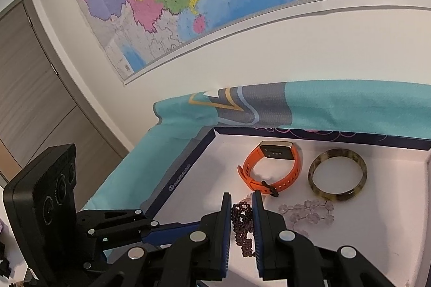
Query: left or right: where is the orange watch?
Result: Right.
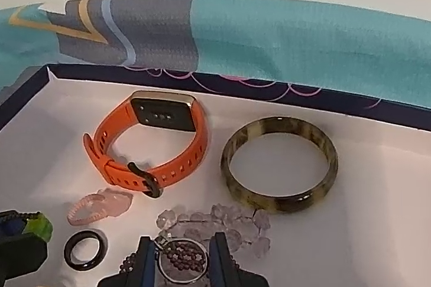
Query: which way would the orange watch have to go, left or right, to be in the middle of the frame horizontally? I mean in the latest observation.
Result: Right.
